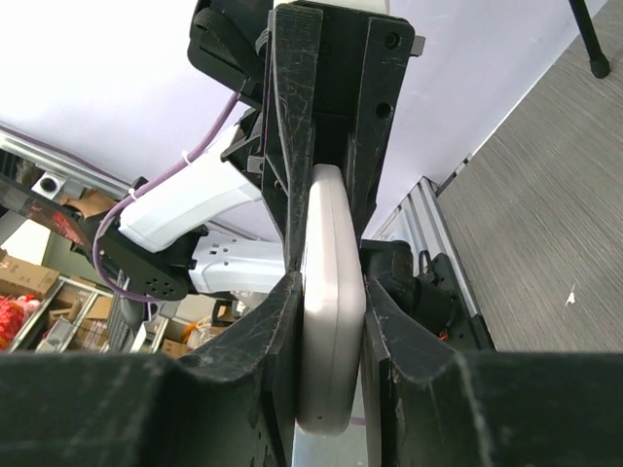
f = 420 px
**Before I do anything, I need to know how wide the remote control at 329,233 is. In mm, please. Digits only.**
16

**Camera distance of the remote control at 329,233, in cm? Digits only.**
13.8

